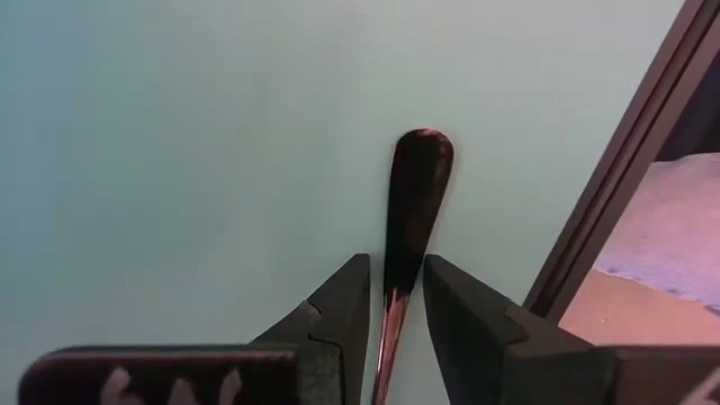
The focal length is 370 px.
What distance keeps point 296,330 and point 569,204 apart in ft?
0.254

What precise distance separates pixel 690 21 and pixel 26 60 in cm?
14.7

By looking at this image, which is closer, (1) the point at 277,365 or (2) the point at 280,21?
(1) the point at 277,365

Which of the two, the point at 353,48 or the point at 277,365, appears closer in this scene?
the point at 277,365

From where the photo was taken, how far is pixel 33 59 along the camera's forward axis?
78 millimetres

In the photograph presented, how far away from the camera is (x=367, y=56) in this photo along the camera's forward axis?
8.2cm

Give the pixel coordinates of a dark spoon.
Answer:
(411, 214)

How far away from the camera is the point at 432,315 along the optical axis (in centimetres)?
9.4

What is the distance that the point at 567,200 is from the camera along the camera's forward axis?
9.6 centimetres

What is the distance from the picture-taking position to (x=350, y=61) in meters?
0.082

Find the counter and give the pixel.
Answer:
[169,158]

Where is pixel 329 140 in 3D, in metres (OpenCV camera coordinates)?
(-0.008, -0.016, 0.088)

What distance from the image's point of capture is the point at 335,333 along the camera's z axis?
2.44 inches

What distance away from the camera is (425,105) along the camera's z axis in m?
0.086

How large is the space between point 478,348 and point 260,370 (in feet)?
0.151

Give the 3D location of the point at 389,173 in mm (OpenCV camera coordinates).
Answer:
(7, -8, 92)

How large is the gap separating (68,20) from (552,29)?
10.6 centimetres

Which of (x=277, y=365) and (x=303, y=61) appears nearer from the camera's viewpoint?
(x=277, y=365)

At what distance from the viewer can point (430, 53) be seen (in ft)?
0.271
